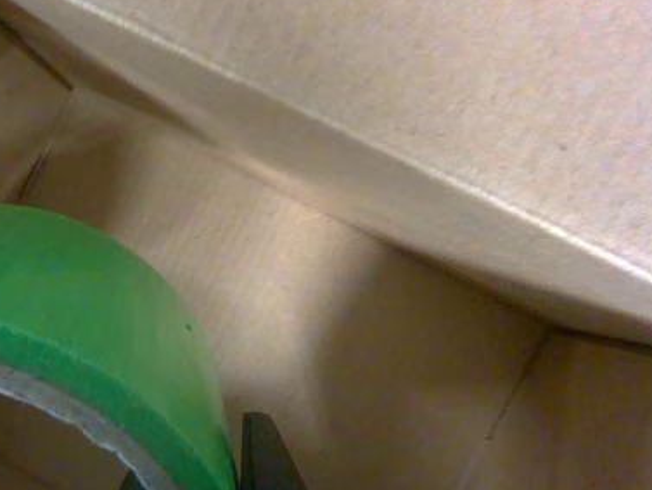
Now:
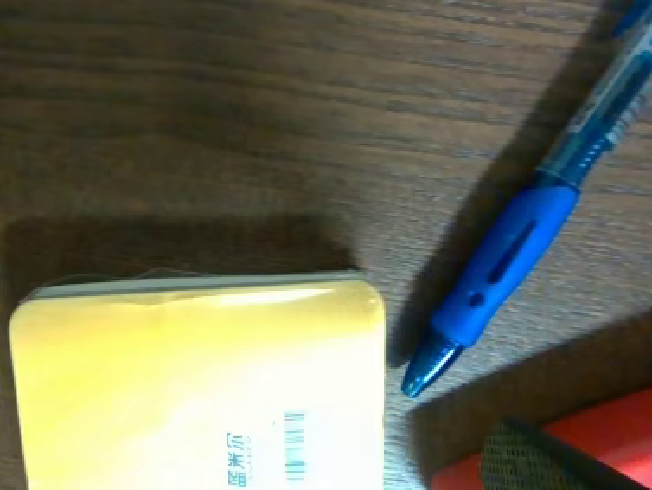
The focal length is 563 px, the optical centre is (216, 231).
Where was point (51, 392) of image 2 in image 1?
out of view
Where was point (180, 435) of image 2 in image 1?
out of view
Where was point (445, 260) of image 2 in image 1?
out of view
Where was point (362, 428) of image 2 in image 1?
out of view
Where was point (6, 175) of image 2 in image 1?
out of view
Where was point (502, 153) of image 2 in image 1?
out of view
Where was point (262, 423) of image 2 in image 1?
out of view
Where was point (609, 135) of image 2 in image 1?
out of view
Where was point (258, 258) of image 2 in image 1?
out of view
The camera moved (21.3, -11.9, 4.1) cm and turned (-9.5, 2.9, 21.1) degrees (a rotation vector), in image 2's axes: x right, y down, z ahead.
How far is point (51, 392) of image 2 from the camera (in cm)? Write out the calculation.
Match in image 1: out of view, so can't triangulate
Depth by eye ≈ 12.1 cm
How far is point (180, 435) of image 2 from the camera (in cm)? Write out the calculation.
Match in image 1: out of view, so can't triangulate
Depth by eye ≈ 12.3 cm
